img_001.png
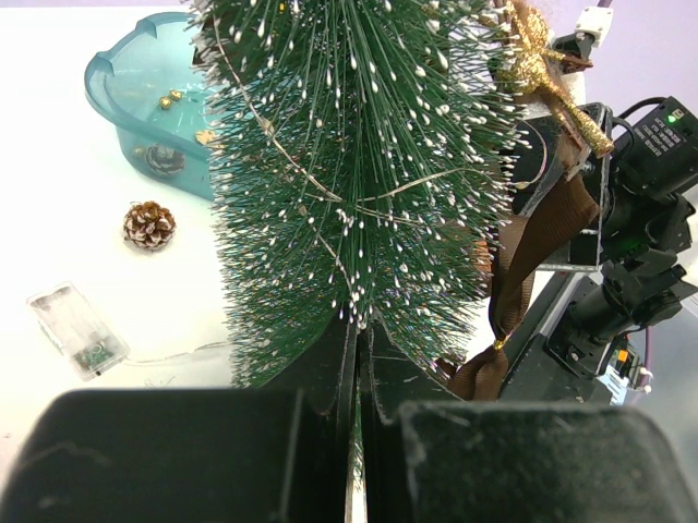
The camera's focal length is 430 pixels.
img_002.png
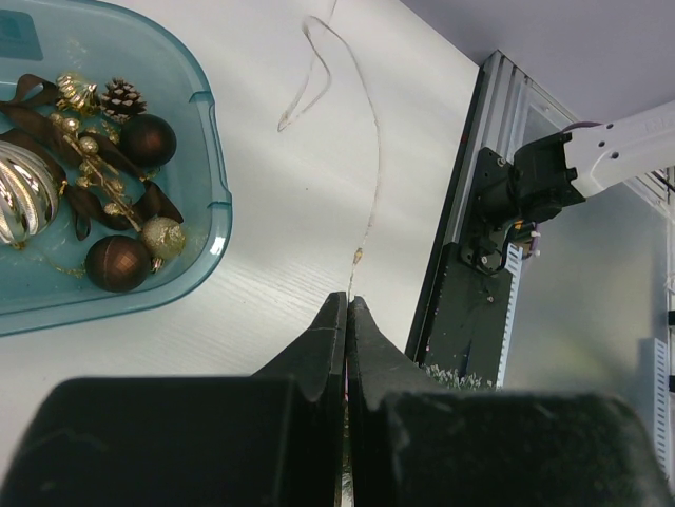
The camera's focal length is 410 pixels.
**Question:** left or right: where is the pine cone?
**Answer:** Left

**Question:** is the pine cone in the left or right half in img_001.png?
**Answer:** Left

